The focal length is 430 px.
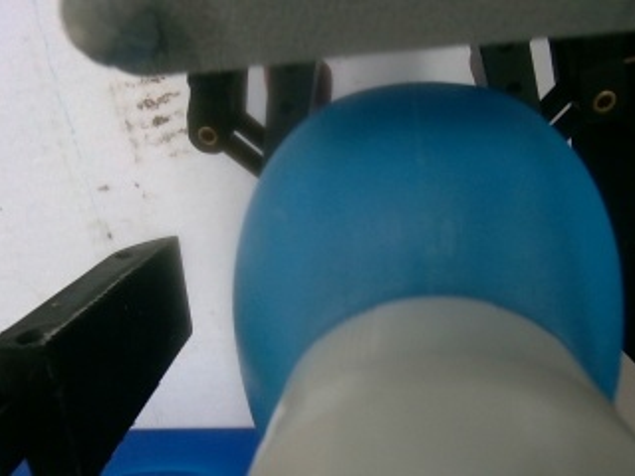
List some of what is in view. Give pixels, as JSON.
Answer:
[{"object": "cap", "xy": [449, 395]}]

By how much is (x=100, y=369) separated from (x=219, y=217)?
0.197 m

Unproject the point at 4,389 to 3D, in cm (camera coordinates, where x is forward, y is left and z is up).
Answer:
(7.9, 5.4, -2.6)

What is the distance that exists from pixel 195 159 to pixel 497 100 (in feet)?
0.744

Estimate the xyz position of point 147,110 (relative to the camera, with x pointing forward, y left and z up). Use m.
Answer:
(0.272, 0.103, 0.078)

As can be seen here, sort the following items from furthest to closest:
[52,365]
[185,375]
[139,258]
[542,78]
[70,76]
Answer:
[185,375], [70,76], [542,78], [139,258], [52,365]

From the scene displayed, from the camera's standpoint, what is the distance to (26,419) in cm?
8.1

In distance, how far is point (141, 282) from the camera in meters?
0.105

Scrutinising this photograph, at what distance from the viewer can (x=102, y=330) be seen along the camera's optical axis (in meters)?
0.091

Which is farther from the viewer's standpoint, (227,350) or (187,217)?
(227,350)

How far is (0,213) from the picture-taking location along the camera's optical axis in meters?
0.310

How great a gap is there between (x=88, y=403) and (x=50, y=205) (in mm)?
259

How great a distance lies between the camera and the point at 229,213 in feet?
0.917

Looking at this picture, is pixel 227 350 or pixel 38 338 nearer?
pixel 38 338

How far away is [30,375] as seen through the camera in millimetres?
78

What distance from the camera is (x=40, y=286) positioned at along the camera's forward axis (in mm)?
320

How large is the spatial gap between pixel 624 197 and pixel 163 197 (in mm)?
336

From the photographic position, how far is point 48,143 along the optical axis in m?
0.290
